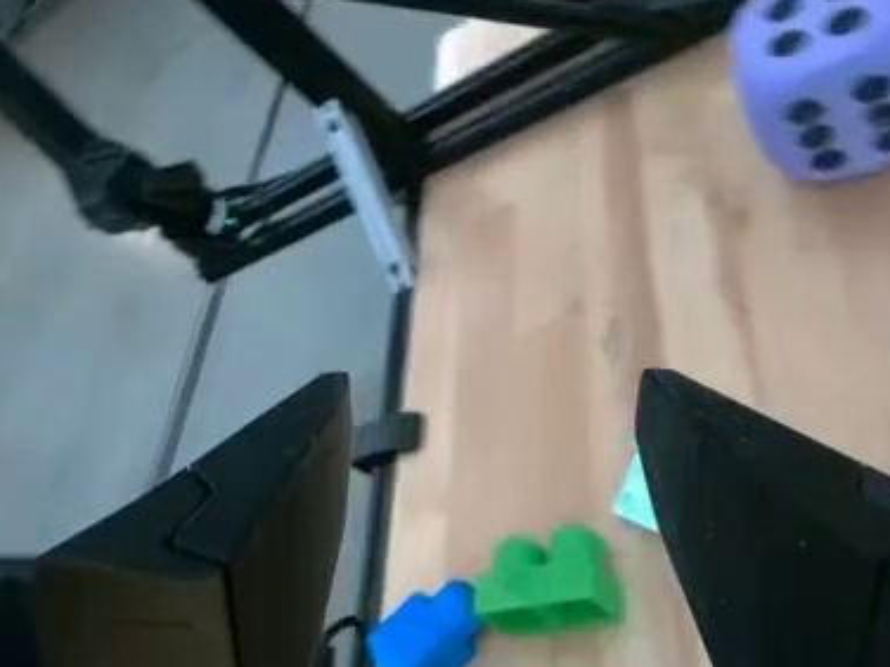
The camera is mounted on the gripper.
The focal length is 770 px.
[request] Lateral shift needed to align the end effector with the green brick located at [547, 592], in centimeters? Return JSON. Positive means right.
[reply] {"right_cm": 4.8}
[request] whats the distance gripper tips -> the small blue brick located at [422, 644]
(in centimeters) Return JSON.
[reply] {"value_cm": 31.1}
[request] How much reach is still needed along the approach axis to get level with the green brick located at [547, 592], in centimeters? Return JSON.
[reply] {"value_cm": 17.5}
